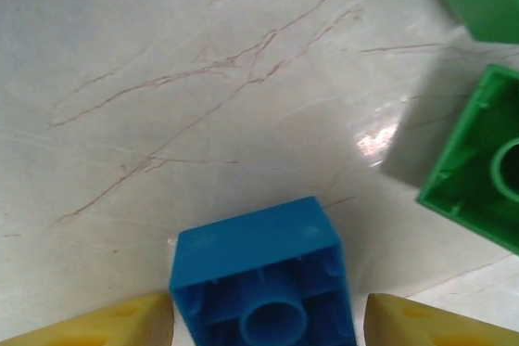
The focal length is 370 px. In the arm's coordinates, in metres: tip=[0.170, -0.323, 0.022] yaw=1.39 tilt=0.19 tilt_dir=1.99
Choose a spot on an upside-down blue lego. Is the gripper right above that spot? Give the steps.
Upside-down blue lego: at (264, 308)
Going straight down, the gripper lands at: (269, 313)
Error right in the picture ~ -0.003 m
Error up in the picture ~ 0.013 m
Picture right, in the arm's axes = (cos(yaw), sin(yaw)) = (cos(1.39), sin(1.39)) = (0.180, 0.984)
Picture up, in the arm's axes = (-sin(yaw), cos(yaw)) = (-0.984, 0.180)
Move = error right * picture right + error up * picture up = -0.003 * (0.180, 0.984) + 0.013 * (-0.984, 0.180) = (-0.013, -0.001) m
New position = tip + move = (0.170, -0.323) + (-0.013, -0.001) = (0.157, -0.324) m
Distance to move = sqrt((-0.013)**2 + (-0.001)**2) = 0.013 m
Lined up (within 0.02 m)? 0.013 < 0.02, so yes
